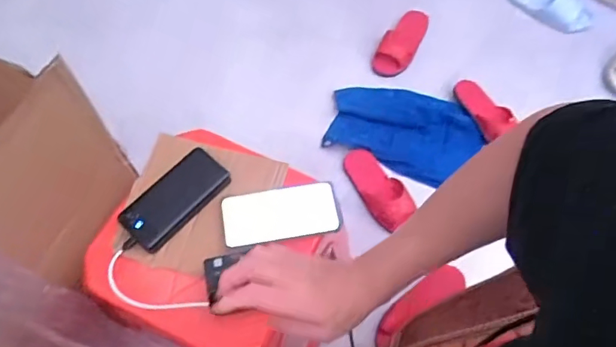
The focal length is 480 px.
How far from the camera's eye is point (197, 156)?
71.7 cm

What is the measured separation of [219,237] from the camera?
2.196 ft

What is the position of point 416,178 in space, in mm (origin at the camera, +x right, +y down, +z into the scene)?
(283, 13, 1247)

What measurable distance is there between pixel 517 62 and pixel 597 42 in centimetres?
23.4

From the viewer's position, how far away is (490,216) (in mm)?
410

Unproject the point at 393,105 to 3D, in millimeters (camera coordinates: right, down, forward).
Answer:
(237, -189, 1330)

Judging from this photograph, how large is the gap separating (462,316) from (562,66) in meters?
1.248

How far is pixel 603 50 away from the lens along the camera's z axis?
4.964 feet

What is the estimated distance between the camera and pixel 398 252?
17.43 inches

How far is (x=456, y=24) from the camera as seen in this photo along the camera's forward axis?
1648 millimetres

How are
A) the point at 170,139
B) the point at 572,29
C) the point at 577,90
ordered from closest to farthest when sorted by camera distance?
the point at 170,139
the point at 572,29
the point at 577,90

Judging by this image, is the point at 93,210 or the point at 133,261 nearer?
the point at 133,261

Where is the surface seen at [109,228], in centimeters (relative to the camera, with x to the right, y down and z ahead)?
(-28.9, 8.0, 69.6)

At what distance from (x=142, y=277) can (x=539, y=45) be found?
1424 millimetres

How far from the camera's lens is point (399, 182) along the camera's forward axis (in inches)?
47.82

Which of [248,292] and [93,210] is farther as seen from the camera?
[93,210]

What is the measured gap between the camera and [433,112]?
4.314 feet

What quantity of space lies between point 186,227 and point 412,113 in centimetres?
82.0

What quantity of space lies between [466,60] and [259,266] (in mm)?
1473

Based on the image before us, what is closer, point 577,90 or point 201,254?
point 201,254

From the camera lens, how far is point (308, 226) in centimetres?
67.6

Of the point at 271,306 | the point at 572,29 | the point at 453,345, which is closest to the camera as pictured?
the point at 271,306

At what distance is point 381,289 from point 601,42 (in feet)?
4.744
